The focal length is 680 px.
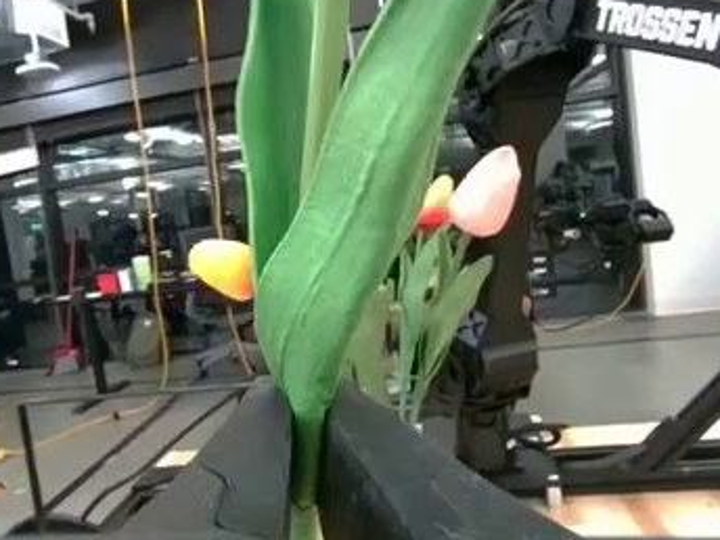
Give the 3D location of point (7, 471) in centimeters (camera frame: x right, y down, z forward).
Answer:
(-177.3, 102.1, 314.6)

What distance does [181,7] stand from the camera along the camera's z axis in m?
4.54

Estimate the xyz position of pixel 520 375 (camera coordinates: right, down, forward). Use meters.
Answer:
(0.143, 0.098, 0.654)

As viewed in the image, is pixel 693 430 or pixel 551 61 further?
pixel 693 430

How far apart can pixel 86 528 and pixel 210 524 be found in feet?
2.07

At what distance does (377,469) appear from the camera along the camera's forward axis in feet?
0.24

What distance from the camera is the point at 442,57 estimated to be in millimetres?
84

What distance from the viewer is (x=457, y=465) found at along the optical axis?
0.07 metres

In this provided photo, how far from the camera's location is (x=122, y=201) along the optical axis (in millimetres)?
4713

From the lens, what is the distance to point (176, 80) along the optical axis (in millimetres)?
4598

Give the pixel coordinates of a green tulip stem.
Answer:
[308, 181]

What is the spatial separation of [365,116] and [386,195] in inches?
0.40

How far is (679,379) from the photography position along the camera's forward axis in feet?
11.04

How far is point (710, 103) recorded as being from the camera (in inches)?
171.88

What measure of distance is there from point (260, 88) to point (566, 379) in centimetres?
362.1

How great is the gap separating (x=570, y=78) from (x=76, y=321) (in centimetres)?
485.5

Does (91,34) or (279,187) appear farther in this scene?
(91,34)

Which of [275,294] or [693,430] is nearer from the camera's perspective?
[275,294]
